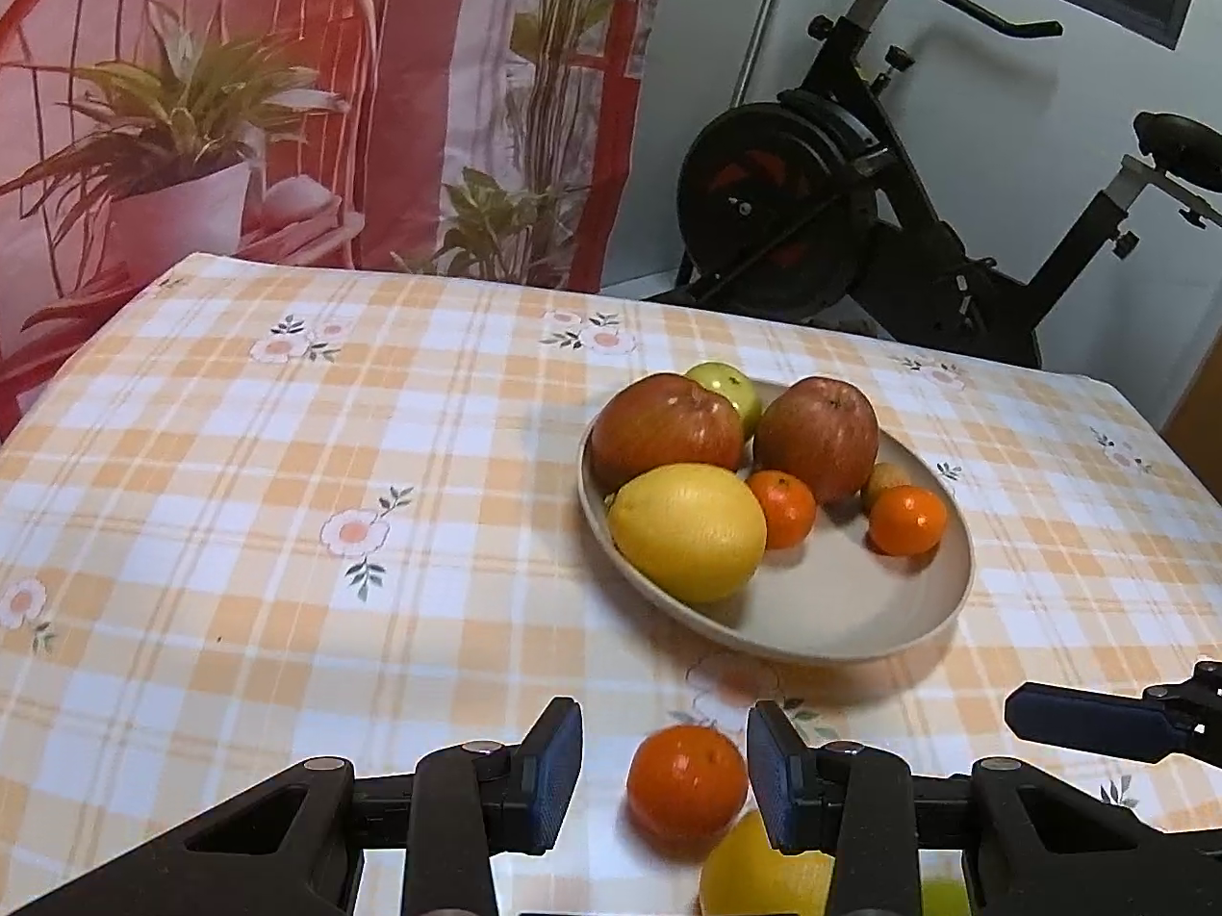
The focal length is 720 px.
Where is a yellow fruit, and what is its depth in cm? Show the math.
Pixel: (688, 525)
Endpoints: (639, 475), (746, 582)
Size in pixels = sqrt((746 - 639)**2 + (582 - 475)**2) = 151 px
Real size ~ 5.9 cm
Depth = focal length * real size / size in pixels = 720 * 5.9 / 151 = 28.1 cm
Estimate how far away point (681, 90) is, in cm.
137.4
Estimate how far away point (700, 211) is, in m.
1.459
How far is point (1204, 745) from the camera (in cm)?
16.1
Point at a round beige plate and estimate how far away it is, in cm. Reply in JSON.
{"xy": [827, 599], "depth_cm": 32.2}
